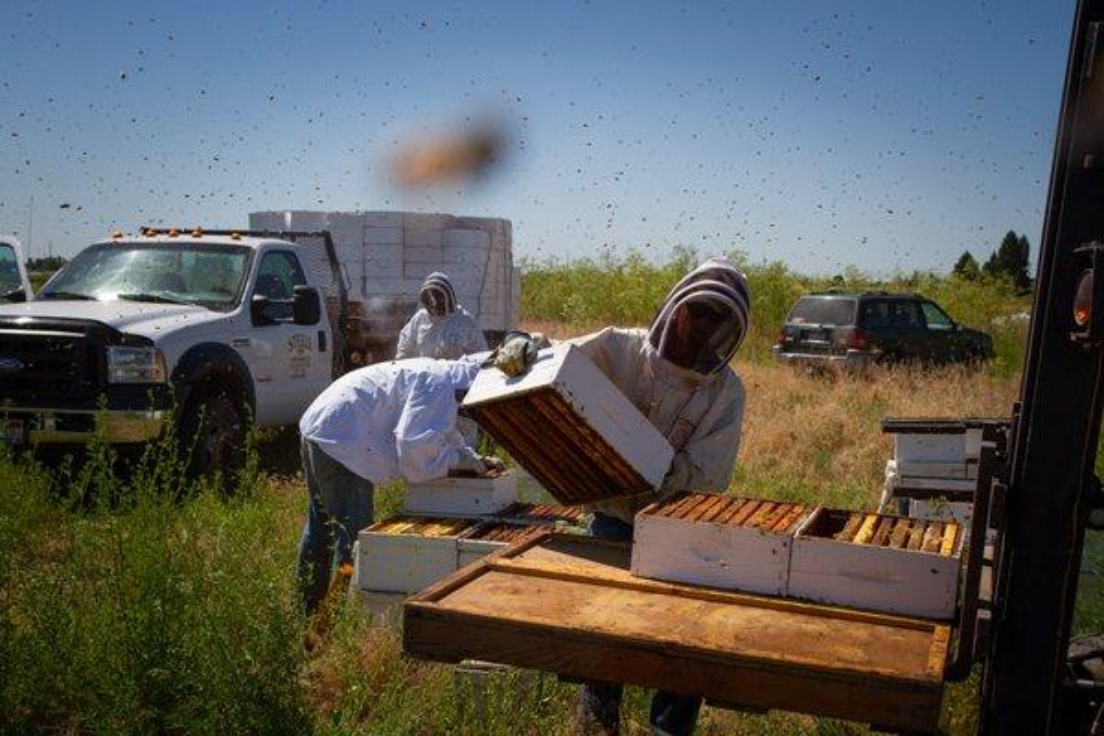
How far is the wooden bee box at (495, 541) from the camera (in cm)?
494.7
